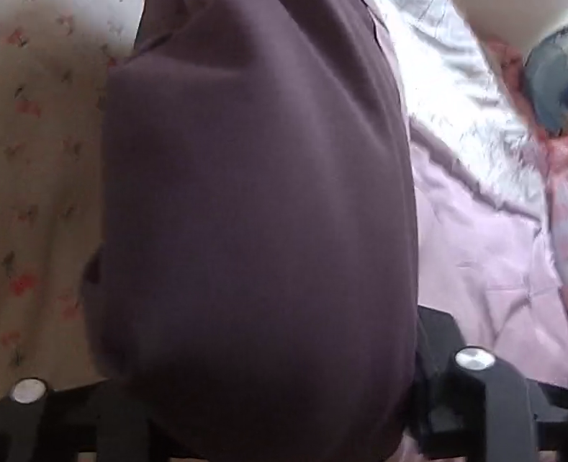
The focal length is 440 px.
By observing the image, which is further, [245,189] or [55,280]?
[55,280]

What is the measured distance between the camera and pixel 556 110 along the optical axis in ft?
4.218

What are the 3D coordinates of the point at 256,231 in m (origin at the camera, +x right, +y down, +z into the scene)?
(-0.004, 0.000, 0.069)

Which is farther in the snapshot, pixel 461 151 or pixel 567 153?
pixel 567 153

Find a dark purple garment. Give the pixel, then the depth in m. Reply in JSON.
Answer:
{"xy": [258, 190], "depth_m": 0.070}

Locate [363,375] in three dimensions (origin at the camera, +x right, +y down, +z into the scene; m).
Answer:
(0.014, 0.027, 0.078)

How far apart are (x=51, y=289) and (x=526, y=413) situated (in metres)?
0.187

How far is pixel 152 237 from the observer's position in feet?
0.214

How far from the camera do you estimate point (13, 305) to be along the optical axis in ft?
0.539

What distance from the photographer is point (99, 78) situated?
22.9cm

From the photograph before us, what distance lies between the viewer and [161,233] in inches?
2.57

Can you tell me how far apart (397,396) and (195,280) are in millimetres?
49

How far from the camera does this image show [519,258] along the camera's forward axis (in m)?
0.865

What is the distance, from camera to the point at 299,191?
0.074m

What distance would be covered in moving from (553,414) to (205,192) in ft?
0.256

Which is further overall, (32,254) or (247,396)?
(32,254)

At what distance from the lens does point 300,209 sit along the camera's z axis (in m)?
0.074

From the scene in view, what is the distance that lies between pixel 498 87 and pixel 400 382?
1.204m
